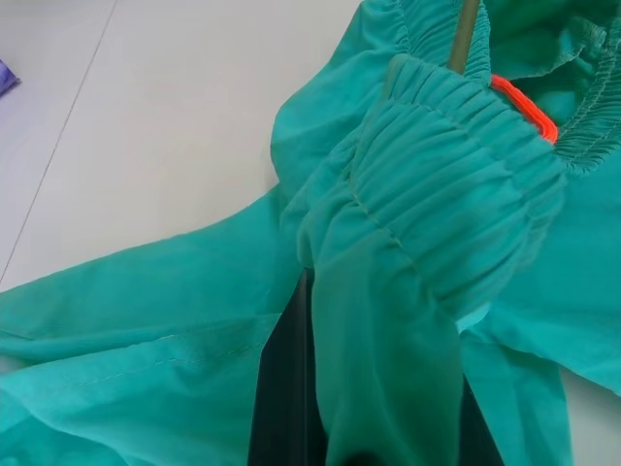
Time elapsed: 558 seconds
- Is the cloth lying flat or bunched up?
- Bunched up
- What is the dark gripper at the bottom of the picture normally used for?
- It is used for grasping and holding things.
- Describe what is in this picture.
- Teal fabric with gathered, stitched sections is bunched up on a pale surface, with a bright orange-red loop near the top and dark gripper fingers at the bottom.
- Find the depth of the surface at column 116, row 170. Measure in cm. No need to be exact. Write numbers in words.
- twenty-five centimetres
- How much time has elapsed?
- 558 seconds have elapsed.
- Guess how far the gathered elastic near column 437, row 222 is from the lens. Measure in cm. No need to be exact. Write numbers in words.
- six centimetres
